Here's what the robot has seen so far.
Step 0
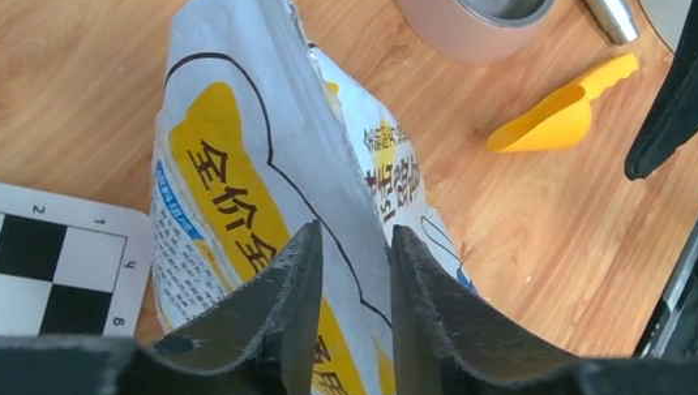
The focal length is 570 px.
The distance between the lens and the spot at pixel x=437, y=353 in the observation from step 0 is 7.4 centimetres.
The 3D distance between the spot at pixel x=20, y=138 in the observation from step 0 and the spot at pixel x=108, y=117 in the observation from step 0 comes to 5.6 centimetres.
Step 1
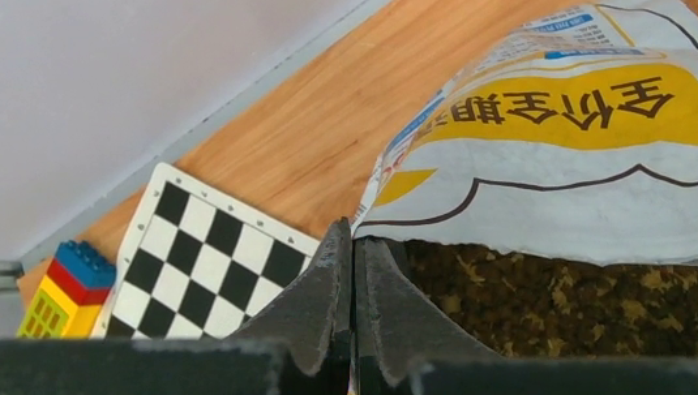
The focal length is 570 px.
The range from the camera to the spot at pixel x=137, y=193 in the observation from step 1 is 60.7 centimetres.
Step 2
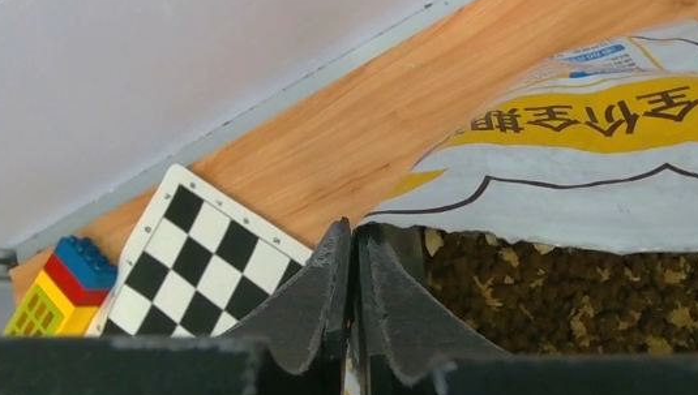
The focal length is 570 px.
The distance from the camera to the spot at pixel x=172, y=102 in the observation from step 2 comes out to 50.2 centimetres.
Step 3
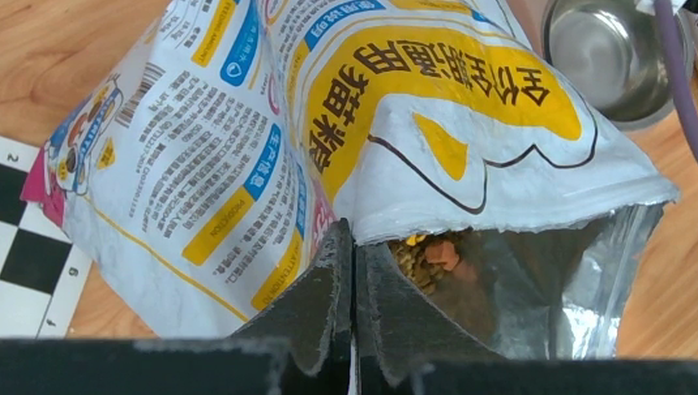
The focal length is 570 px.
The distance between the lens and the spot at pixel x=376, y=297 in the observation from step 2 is 9.6 centimetres.
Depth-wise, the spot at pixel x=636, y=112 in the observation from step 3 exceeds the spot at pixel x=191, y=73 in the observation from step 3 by 17.9 centimetres.
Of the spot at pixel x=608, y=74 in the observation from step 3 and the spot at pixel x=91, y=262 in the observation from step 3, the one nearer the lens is the spot at pixel x=91, y=262 in the observation from step 3.
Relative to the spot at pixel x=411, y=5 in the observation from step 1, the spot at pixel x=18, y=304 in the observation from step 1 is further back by 21.7 centimetres.
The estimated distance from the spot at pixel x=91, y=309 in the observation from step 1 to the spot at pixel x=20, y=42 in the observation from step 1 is 29.7 centimetres.
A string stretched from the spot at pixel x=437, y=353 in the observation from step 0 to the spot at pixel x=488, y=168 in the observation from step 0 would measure 45.1 centimetres.
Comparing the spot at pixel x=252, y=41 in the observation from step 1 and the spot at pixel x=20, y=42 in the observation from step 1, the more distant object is the spot at pixel x=252, y=41 in the observation from step 1.
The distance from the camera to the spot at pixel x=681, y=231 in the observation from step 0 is 59.0 centimetres.
